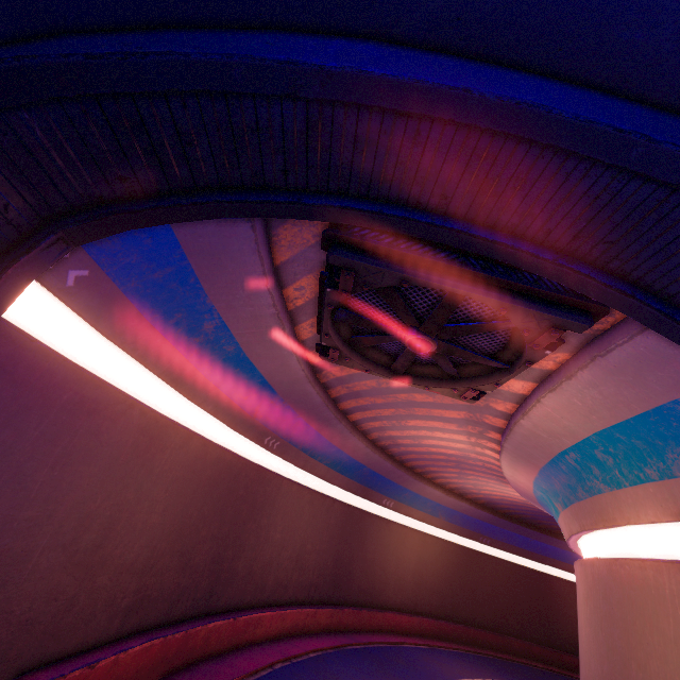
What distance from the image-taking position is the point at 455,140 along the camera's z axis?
5047 mm

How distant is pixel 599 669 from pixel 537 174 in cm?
1528

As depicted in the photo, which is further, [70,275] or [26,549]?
[26,549]

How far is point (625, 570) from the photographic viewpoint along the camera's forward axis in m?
9.92

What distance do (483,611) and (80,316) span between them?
42.4 m

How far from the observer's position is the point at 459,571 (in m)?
33.3

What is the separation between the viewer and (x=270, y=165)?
5.69m

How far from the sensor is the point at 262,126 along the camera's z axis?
5125 mm

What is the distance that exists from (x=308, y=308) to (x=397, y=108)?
669 cm

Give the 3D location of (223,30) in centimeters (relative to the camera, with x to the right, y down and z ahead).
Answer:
(-149, -397, 436)

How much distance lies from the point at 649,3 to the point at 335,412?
53.7 feet

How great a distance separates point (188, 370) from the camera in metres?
10.6

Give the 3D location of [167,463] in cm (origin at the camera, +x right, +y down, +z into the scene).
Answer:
(-578, 414, 1138)

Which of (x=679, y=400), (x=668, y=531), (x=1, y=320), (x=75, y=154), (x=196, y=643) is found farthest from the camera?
(x=196, y=643)

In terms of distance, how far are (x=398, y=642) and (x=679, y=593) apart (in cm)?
2367

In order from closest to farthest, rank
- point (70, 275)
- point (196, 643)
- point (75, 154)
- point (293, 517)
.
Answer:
point (75, 154)
point (70, 275)
point (196, 643)
point (293, 517)

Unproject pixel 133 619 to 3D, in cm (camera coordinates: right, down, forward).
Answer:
(-670, 908, 1103)

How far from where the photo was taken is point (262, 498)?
17844 millimetres

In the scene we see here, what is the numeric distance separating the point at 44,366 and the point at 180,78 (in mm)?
5908

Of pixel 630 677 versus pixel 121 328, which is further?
pixel 630 677

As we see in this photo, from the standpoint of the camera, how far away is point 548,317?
22.2 ft

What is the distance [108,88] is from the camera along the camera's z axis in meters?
4.15

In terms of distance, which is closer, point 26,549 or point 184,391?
point 26,549
